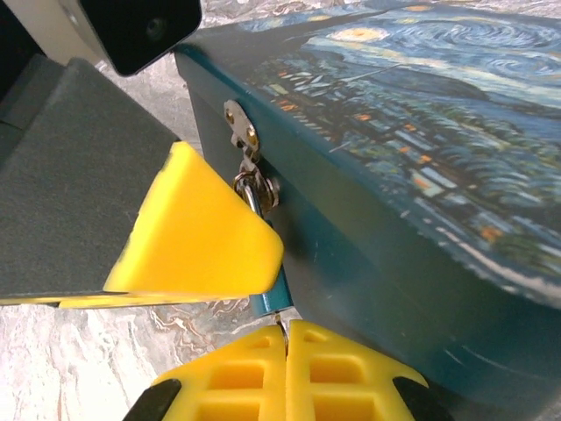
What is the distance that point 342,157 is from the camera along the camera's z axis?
65 millimetres

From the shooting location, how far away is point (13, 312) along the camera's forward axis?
260mm

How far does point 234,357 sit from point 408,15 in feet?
0.521

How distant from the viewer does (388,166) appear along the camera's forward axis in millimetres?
61

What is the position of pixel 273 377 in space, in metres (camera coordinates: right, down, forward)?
(-0.001, 0.032, 0.065)

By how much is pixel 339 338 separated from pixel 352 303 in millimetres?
10

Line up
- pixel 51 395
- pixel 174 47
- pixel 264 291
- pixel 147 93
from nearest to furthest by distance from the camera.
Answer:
pixel 264 291
pixel 174 47
pixel 51 395
pixel 147 93

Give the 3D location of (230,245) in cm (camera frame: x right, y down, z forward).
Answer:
(-1.2, 0.8, 8.3)

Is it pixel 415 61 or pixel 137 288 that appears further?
pixel 415 61

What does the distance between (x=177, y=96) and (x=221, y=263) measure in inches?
12.30

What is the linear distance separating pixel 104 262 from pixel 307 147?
0.048 meters

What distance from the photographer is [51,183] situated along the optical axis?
0.222 feet

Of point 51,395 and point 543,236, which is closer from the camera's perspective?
point 543,236

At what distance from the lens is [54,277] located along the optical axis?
66 mm

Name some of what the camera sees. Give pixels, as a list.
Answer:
- key [280, 327]

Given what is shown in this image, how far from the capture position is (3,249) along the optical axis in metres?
0.064

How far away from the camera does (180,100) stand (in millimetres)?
345

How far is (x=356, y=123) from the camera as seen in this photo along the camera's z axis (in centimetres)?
7.5
